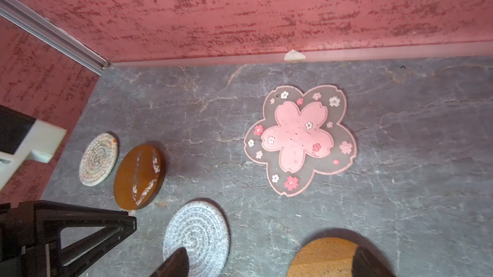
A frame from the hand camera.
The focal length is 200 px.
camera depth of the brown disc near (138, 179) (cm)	34.8
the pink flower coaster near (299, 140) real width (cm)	14.4
